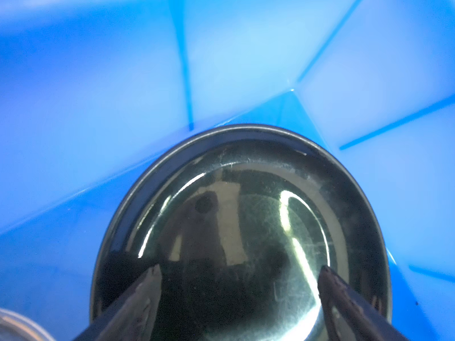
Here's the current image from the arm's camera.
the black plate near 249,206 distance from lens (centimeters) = 11
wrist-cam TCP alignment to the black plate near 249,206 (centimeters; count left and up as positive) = -1, 2
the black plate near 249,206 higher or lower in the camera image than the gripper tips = higher
